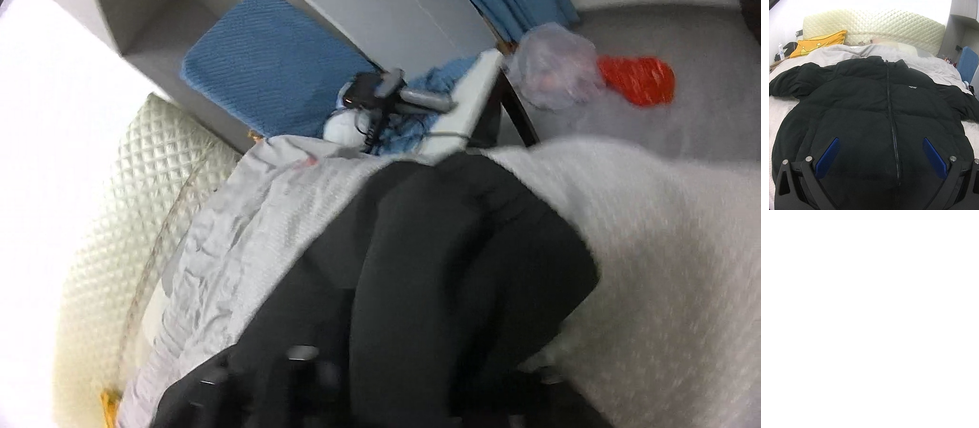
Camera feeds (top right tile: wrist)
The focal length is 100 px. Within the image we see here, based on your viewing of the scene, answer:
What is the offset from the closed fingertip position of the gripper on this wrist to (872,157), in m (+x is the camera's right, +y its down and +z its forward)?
(-0.014, 0.048, 0.024)

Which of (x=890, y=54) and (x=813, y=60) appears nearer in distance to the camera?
(x=813, y=60)

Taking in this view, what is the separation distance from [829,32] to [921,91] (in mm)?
1142

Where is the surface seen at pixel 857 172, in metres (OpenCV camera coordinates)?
(-0.029, 0.108, 0.132)

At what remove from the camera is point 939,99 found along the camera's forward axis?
318mm

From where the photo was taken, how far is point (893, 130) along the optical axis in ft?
0.661

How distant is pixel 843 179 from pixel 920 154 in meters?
0.145

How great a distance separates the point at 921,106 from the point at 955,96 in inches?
8.07

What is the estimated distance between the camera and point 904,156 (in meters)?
0.154

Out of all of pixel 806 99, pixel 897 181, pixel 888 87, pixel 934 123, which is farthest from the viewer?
pixel 888 87

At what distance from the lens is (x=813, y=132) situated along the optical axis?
18.5cm

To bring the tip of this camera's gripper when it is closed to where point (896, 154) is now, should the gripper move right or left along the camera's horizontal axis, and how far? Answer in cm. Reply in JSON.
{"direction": "right", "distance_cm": 3.0}

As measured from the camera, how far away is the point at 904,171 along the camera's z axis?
133 millimetres

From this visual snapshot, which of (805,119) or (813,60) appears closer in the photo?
(805,119)

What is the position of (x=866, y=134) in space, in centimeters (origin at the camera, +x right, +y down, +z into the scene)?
(-1.6, 5.7, 18.8)

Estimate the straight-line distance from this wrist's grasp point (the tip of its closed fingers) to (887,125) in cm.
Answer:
8.6

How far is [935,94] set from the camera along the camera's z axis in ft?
1.115

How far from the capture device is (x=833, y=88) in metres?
0.288

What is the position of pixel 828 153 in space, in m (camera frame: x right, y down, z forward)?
(-0.047, 0.047, 0.084)

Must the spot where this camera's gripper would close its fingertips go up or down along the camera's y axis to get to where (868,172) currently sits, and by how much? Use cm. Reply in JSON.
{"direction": "down", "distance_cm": 6.7}

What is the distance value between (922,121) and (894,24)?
3.546 ft

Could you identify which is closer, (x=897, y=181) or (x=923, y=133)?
(x=897, y=181)

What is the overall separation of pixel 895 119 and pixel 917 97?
13.8cm

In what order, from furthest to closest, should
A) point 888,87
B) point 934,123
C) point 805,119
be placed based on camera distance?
point 888,87 → point 934,123 → point 805,119

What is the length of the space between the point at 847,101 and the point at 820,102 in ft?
0.267

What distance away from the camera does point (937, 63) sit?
0.644 m

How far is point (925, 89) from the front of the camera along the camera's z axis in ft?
1.183
